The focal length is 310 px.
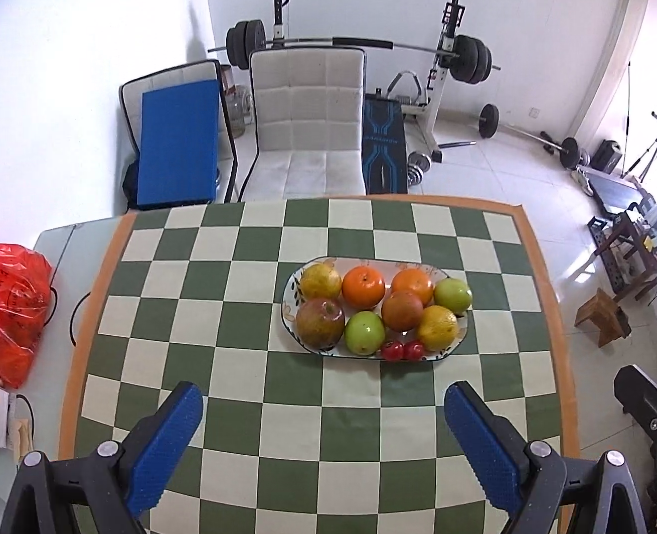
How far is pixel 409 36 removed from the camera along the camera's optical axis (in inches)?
62.32

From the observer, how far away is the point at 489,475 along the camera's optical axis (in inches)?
2.62

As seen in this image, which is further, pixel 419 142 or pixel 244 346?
pixel 419 142

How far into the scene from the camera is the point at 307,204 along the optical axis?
0.569 metres

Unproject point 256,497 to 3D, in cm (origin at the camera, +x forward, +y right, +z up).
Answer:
(30.4, -9.2, -29.2)

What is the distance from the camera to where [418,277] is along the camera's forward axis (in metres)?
0.423

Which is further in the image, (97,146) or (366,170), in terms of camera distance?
(366,170)

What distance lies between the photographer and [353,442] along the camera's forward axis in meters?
0.350

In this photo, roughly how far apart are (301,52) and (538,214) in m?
1.674

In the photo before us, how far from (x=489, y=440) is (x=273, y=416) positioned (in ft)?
1.151

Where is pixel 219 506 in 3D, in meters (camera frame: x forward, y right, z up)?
(0.292, -0.142, -0.309)

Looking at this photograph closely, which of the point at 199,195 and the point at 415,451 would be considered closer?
the point at 415,451

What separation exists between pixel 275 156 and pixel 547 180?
2028mm

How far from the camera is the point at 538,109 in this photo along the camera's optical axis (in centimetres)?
191.0

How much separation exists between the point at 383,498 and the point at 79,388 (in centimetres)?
50.6

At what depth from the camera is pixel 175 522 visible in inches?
10.61

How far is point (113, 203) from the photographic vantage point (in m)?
0.910

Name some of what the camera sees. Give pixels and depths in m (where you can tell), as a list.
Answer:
- red apple (320,321): 0.372 m
- oval patterned plate (291,289): 0.443 m
- barbell rack (450,65): 1.469 m
- white chair (310,120): 1.048 m
- blue-padded chair (179,145): 0.897 m
- wooden stool (603,316)
